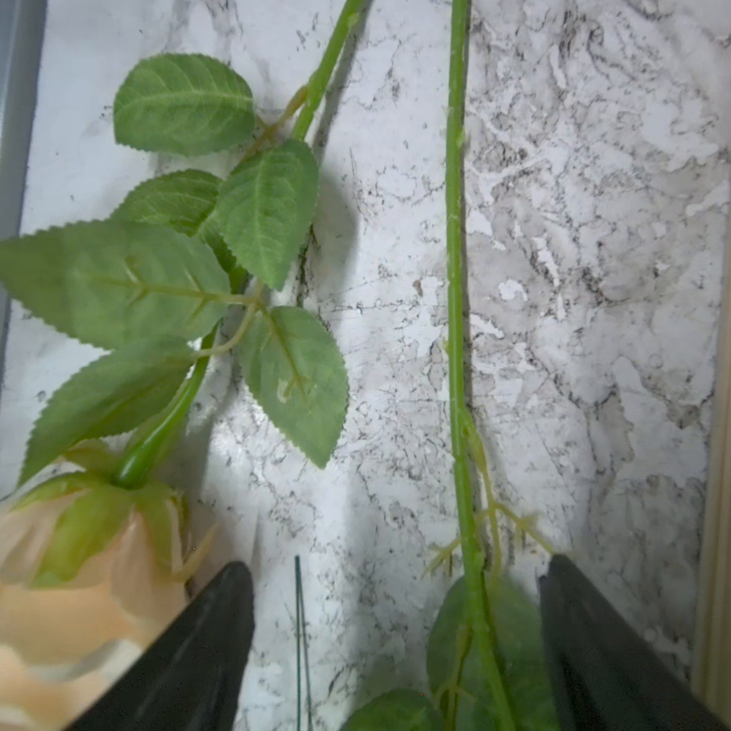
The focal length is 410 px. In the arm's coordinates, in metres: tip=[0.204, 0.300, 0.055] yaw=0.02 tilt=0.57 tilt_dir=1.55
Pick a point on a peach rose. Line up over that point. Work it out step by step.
Peach rose: at (14, 608)
Going straight down, the gripper lands at: (394, 529)
Offset right in the picture ≈ -0.081 m
Offset up in the picture ≈ -0.001 m
Picture right, in the arm's axes = (cos(yaw), sin(yaw)) = (cos(0.02), sin(0.02)) = (1.000, 0.020)
Picture up, in the arm's axes = (-sin(yaw), cos(yaw)) = (-0.020, 1.000)
Move = offset right × picture right + offset up × picture up = -0.081 × (1.000, 0.020) + (-0.001) × (-0.020, 1.000) = (-0.081, -0.003) m
Goal = tip + move = (0.204, 0.300) + (-0.081, -0.003) = (0.123, 0.297) m
Length of the move = √((-0.081)² + (-0.003)²) = 0.081 m
Already lined up (within 0.02 m)? 0.081 ≥ 0.02, so no
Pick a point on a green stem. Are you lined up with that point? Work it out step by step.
Green stem: at (459, 317)
Going straight down, the gripper lands at: (394, 529)
Offset right in the picture ≈ 0.021 m
Offset up in the picture ≈ 0.068 m
Picture right, in the arm's axes = (cos(yaw), sin(yaw)) = (cos(0.02), sin(0.02)) = (1.000, 0.020)
Picture up, in the arm's axes = (-sin(yaw), cos(yaw)) = (-0.020, 1.000)
Move = offset right × picture right + offset up × picture up = 0.021 × (1.000, 0.020) + 0.068 × (-0.020, 1.000) = (0.020, 0.068) m
Goal = tip + move = (0.204, 0.300) + (0.020, 0.068) = (0.224, 0.368) m
Length of the move = √(0.020² + 0.068²) = 0.071 m
Lined up (within 0.02 m)? 0.071 ≥ 0.02, so no
